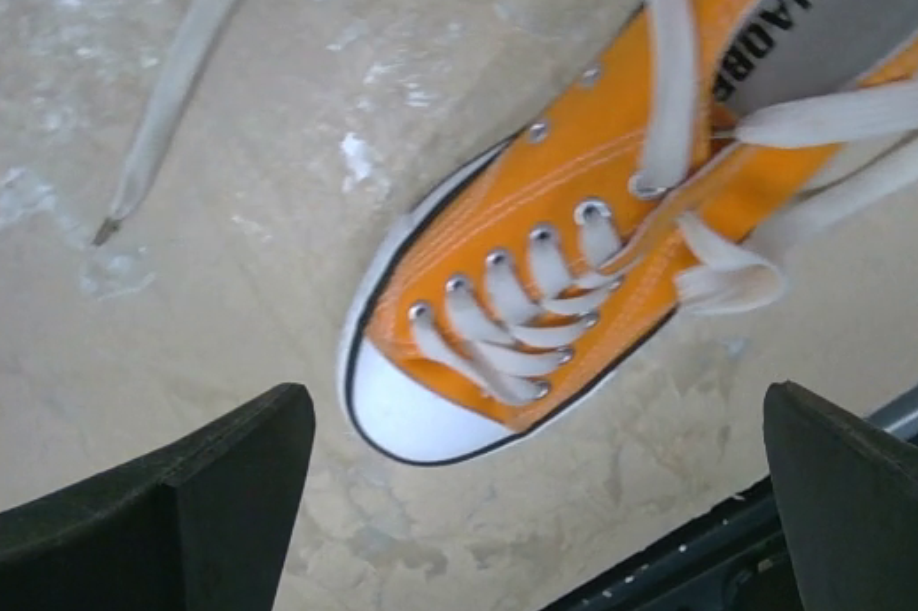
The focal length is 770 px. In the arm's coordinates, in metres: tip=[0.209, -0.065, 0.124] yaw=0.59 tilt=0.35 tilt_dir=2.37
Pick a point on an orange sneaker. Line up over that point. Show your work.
Orange sneaker: at (631, 213)
Spot straight below the gripper: (555, 255)
Error right in the image ≈ 0.019 m
Error up in the image ≈ 0.014 m
Image right, in the arm's axes = (cos(yaw), sin(yaw)) = (cos(0.59), sin(0.59)) = (0.831, 0.556)
Image up, in the arm's axes = (-sin(yaw), cos(yaw)) = (-0.556, 0.831)
Move = error right × image right + error up × image up = 0.019 × (0.831, 0.556) + 0.014 × (-0.556, 0.831) = (0.008, 0.022) m
New position = tip + move = (0.209, -0.065) + (0.008, 0.022) = (0.217, -0.043) m
Distance to move = √(0.008² + 0.022²) = 0.023 m
Lined up to begin with (within 0.02 m)? 0.023 ≥ 0.02, so no
